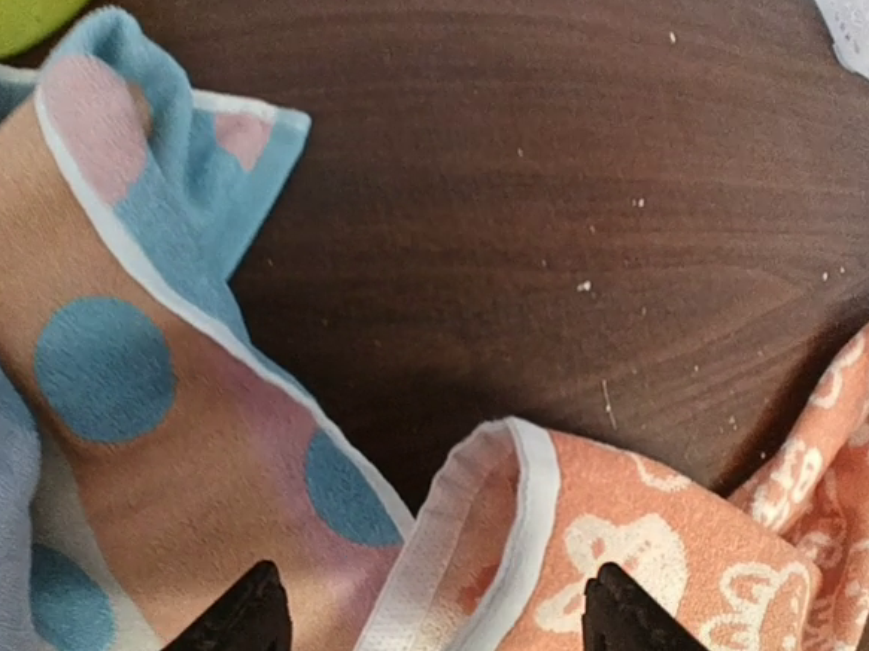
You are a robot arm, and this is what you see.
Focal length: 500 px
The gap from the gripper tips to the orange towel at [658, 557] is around 9.4cm.
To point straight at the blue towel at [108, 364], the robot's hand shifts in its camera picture up.
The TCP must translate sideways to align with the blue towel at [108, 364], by 9.4cm to the left.
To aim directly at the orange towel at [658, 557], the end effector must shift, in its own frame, down.
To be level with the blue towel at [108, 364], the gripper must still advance 4.4cm.
